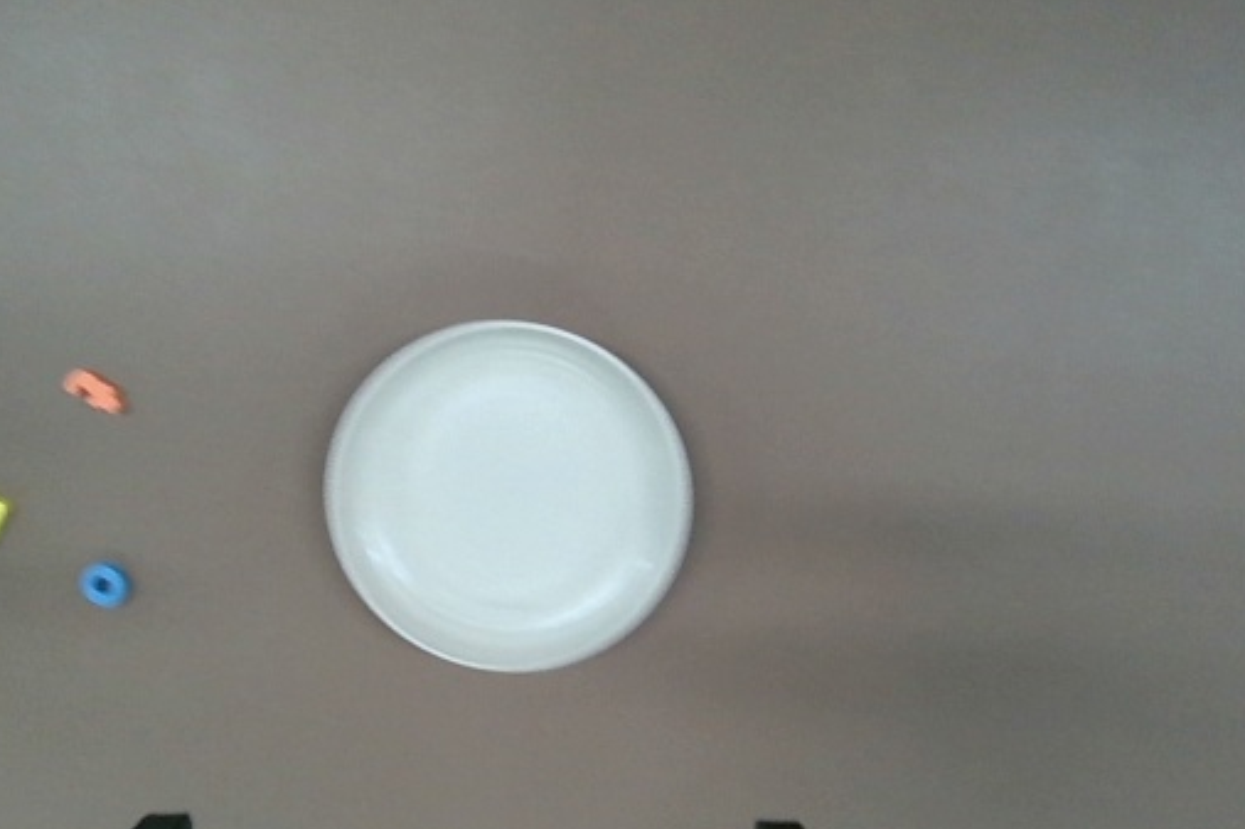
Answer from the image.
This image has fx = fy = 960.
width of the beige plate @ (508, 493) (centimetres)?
It measures about 20.5 cm.
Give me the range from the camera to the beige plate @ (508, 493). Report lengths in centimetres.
I'd say 54.5 cm.
